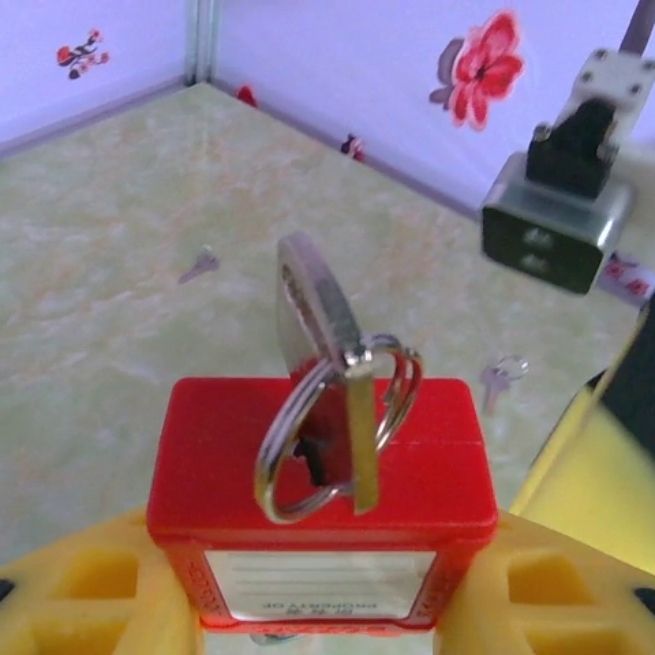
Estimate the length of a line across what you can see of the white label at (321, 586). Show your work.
Physical size ≈ 2.7 cm
Opposite edges: (219, 586), (420, 586)
Size in the image = 420 − 219 = 201 px
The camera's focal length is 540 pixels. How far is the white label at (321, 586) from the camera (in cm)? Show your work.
Depth = focal length × physical size ÷ size in the image = 540 × 2.7 ÷ 201 = 7.3 cm
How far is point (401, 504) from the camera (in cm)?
6.2
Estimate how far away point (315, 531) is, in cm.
6.1
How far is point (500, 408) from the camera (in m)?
0.440
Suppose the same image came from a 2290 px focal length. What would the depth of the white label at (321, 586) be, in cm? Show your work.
Depth = focal length × physical size ÷ size in the image = 2290 × 2.7 ÷ 201 = 30.8 cm
